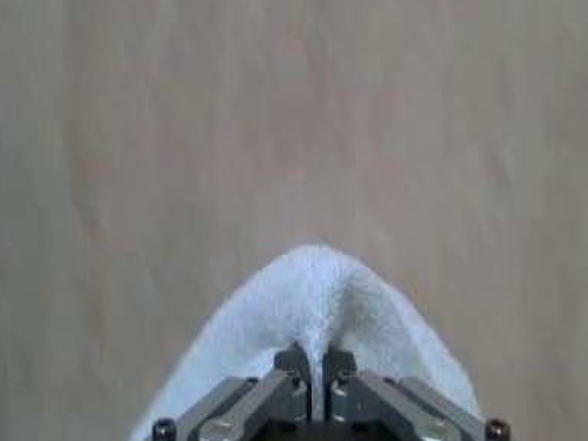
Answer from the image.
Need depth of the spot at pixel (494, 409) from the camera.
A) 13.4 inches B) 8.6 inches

A

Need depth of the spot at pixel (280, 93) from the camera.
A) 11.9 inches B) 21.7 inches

A

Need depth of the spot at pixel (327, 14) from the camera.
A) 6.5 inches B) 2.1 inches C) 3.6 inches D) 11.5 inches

D

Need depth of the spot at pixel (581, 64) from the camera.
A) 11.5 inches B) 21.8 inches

A

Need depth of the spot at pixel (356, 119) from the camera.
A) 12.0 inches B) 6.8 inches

A

